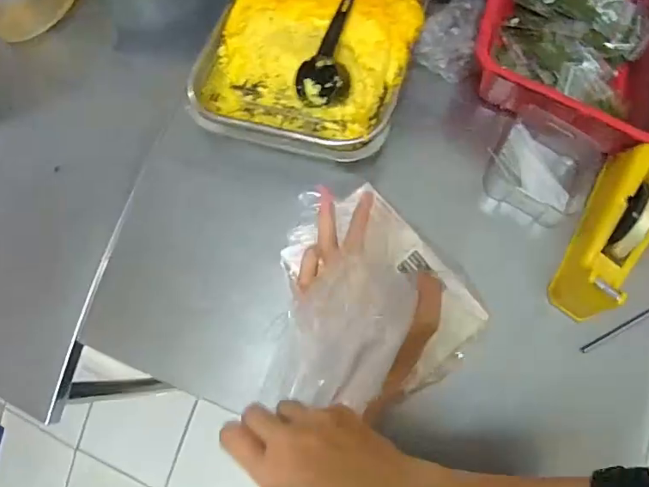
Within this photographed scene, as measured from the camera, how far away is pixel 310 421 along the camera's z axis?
286 mm

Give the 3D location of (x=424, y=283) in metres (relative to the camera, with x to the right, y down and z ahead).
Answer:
(0.082, 0.032, 0.429)

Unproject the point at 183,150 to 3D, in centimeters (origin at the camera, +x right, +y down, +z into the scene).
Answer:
(-16.8, -11.5, 61.9)

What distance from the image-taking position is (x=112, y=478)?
1324 mm

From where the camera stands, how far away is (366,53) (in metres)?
0.548

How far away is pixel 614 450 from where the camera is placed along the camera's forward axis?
0.495 m

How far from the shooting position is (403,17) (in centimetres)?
52.2

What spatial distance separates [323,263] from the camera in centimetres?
41.7

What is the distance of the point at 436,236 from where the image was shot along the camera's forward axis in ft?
1.862

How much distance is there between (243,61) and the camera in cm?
58.3

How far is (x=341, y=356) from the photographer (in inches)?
14.35

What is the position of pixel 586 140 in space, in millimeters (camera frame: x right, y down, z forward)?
(284, -123, 527)
